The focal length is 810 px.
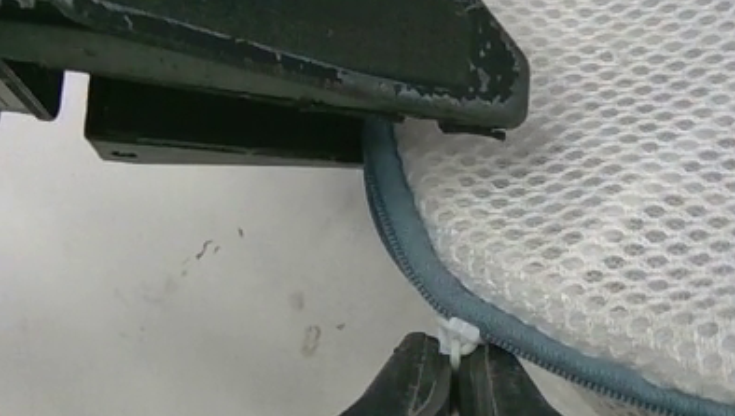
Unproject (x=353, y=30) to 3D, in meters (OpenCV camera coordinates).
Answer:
(-0.002, -0.027, 0.129)

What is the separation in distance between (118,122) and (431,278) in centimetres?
7.6

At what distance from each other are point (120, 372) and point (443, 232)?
211mm

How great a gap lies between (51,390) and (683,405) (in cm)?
26.8

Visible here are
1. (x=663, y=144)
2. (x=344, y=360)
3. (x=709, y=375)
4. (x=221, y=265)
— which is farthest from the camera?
(x=221, y=265)

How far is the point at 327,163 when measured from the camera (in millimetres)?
177

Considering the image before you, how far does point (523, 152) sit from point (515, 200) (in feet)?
0.035

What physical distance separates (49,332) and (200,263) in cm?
6.8

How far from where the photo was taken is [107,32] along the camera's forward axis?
11.3cm

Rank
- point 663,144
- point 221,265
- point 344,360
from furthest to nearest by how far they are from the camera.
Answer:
point 221,265, point 344,360, point 663,144

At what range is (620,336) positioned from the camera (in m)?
0.123

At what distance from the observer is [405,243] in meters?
0.144

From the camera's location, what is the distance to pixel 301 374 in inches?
11.35

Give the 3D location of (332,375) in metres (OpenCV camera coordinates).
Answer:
(-0.011, 0.059, 0.283)

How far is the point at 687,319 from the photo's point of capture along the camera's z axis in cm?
12.1

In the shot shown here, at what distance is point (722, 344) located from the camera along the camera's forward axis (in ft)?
0.383

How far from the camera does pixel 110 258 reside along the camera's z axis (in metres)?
0.340

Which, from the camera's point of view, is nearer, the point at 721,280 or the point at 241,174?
the point at 721,280

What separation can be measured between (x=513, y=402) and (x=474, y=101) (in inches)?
2.04

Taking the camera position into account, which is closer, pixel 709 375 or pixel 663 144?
pixel 709 375

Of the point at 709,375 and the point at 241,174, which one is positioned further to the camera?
the point at 241,174

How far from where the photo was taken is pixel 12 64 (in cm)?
13.1

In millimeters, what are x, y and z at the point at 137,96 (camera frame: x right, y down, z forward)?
(-46, -23, 174)
